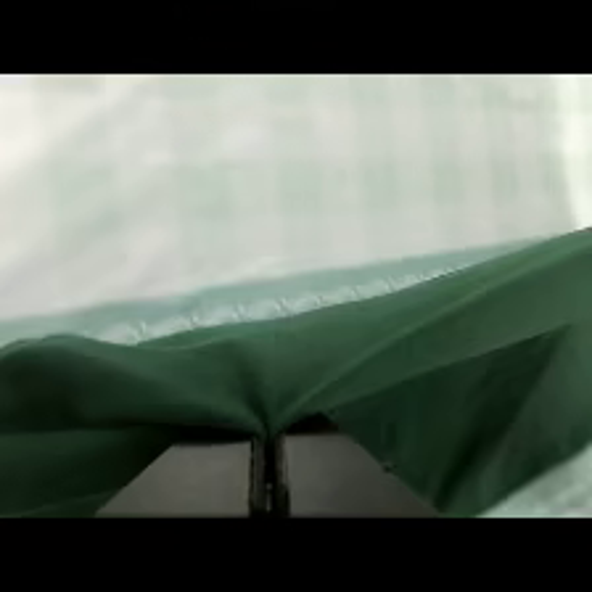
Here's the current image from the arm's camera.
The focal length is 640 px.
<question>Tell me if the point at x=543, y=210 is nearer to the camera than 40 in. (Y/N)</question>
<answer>Y</answer>
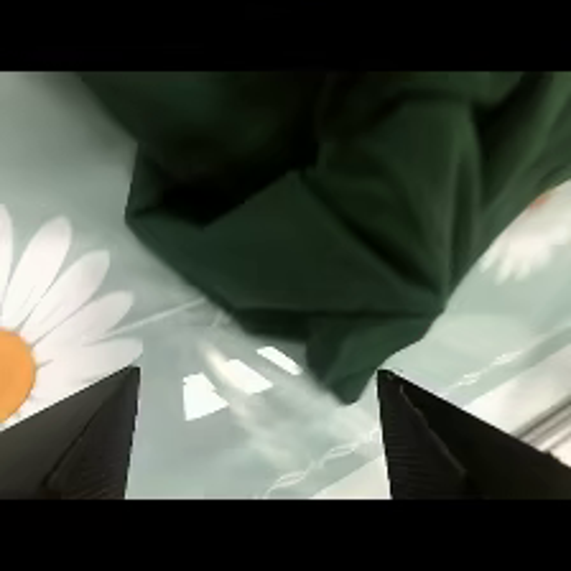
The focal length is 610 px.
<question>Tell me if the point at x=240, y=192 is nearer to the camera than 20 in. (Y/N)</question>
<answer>Y</answer>
